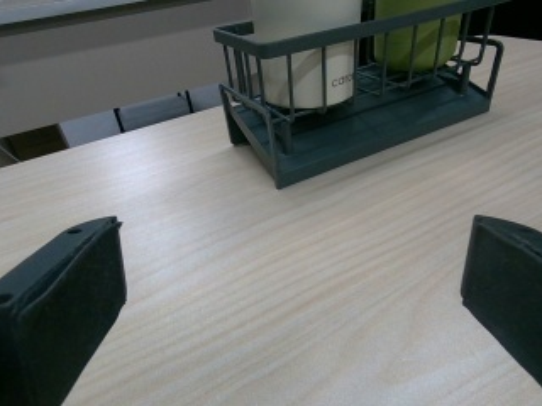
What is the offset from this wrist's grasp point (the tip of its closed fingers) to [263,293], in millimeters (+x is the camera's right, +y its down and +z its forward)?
(-12, 41, 85)

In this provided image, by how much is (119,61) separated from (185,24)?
0.943 feet

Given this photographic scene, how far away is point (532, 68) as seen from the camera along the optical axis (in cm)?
44.4

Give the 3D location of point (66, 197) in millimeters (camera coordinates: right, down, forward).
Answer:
(-170, -5, 302)

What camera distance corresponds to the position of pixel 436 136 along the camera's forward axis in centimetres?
32.7

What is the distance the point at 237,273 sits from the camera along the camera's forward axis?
212mm

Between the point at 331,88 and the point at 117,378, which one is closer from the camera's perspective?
the point at 117,378

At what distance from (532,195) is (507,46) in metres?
0.40

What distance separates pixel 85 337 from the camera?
0.07 meters

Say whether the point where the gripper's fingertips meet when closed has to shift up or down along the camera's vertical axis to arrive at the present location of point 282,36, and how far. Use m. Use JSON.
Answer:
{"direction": "up", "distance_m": 0.122}

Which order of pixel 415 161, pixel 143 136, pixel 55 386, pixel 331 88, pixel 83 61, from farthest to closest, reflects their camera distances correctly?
pixel 83 61 → pixel 143 136 → pixel 415 161 → pixel 331 88 → pixel 55 386

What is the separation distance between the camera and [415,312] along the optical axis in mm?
180

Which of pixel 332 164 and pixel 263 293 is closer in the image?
pixel 263 293

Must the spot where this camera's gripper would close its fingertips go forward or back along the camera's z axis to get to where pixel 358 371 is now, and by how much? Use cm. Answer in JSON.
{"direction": "forward", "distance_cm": 4.4}

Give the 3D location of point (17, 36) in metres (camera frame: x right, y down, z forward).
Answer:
(-0.833, -0.549, 1.183)

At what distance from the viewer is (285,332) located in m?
0.18

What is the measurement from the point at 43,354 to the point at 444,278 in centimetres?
18.8

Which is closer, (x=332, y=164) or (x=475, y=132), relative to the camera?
(x=332, y=164)

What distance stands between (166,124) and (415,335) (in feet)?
1.13

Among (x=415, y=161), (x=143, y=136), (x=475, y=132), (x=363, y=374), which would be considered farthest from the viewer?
(x=143, y=136)

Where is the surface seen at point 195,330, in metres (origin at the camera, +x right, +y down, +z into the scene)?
(-0.038, 0.064, 0.183)

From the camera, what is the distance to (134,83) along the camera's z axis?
1.43 meters

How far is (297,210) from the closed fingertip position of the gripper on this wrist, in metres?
0.14

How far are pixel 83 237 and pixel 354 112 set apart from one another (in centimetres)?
28.5

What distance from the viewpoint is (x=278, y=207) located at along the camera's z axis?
0.26 metres

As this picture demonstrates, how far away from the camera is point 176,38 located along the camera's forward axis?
1.41 meters

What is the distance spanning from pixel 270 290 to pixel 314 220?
65mm
